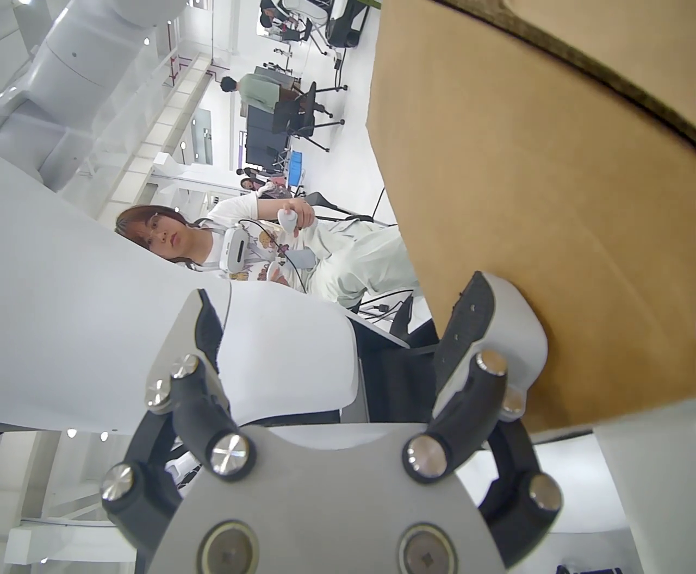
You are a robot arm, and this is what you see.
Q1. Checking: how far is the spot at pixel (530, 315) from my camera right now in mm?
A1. 77

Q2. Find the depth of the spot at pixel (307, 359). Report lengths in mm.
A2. 329

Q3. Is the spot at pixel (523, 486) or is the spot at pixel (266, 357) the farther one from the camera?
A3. spot at pixel (266, 357)

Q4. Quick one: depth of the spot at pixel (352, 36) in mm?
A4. 2683

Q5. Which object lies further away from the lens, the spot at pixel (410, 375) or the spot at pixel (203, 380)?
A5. spot at pixel (410, 375)

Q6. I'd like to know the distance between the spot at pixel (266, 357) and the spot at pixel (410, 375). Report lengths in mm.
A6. 420

